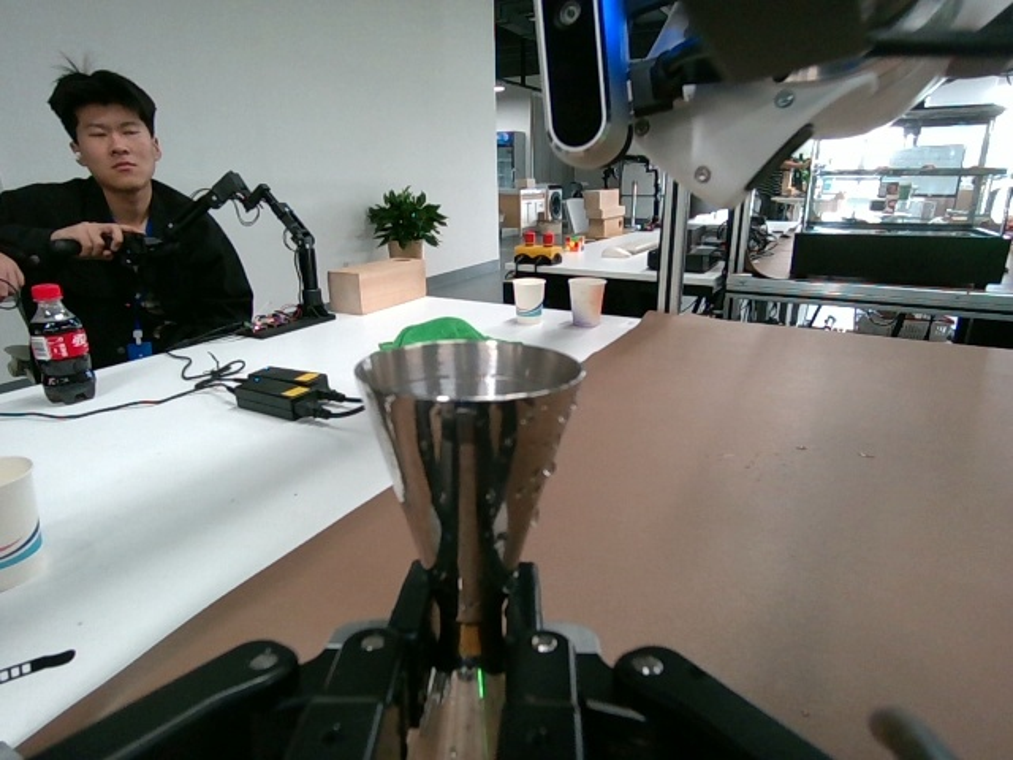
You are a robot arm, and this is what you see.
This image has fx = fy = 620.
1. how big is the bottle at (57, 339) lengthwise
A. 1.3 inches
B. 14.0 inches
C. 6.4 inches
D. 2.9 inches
C
